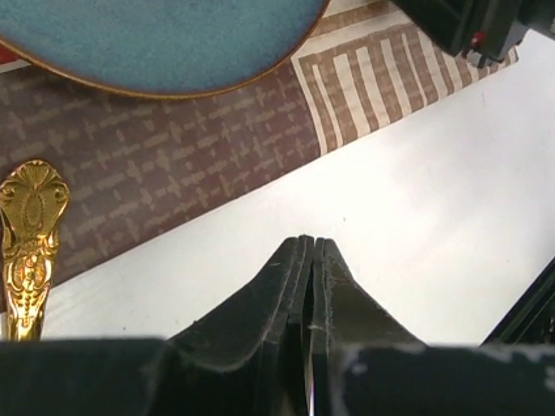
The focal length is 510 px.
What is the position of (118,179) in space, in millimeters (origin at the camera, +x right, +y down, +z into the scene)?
(-69, -13, 233)

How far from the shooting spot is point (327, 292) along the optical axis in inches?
3.89

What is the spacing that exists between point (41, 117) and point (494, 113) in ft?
1.17

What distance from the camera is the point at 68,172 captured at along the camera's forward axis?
0.22 metres

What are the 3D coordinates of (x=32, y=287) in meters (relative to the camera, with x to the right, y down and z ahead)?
(-0.096, 0.031, 0.214)

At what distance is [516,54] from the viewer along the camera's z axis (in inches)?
16.76

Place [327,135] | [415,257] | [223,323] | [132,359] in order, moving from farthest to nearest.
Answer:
[415,257]
[327,135]
[223,323]
[132,359]

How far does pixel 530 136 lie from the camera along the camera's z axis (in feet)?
1.55

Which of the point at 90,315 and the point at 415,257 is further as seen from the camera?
the point at 415,257

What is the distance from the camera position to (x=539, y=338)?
1.680ft

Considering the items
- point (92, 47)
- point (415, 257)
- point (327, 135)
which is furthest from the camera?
point (415, 257)

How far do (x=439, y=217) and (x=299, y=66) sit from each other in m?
0.18

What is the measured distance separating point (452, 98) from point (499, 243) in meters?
0.15

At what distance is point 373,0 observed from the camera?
320 mm

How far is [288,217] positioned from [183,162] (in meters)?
0.07

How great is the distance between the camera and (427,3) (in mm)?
274

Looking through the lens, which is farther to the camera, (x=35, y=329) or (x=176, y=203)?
(x=176, y=203)

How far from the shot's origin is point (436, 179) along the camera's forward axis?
383 mm

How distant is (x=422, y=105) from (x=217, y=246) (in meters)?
0.18

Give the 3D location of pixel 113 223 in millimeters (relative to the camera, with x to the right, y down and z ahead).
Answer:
(-71, 6, 233)

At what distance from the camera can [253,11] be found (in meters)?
0.24

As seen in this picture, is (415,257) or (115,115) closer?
(115,115)

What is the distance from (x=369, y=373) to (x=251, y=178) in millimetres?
244
